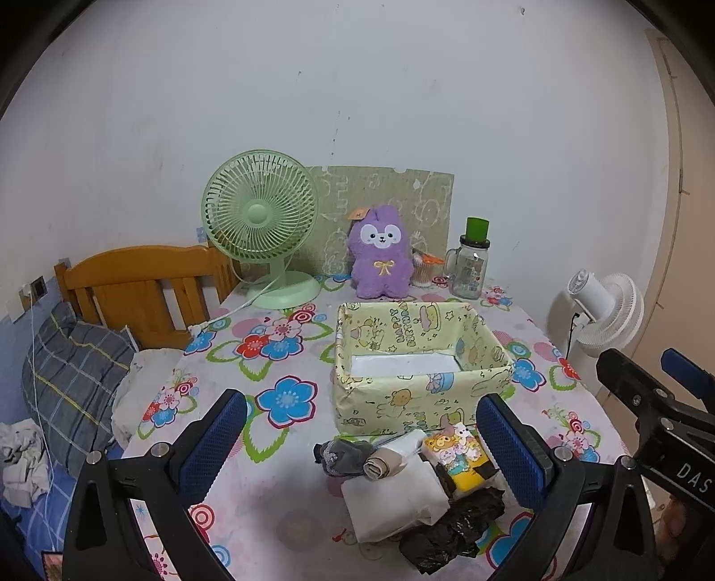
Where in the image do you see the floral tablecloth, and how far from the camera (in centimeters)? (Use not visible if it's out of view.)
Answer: <268, 358>, 42.2 centimeters
